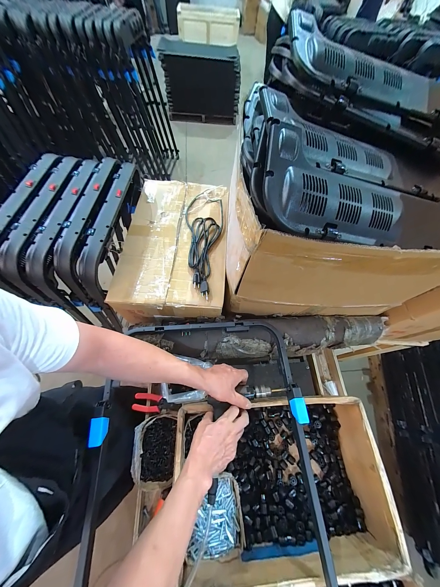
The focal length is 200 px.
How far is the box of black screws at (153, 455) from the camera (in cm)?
60.1
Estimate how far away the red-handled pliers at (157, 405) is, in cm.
69.4
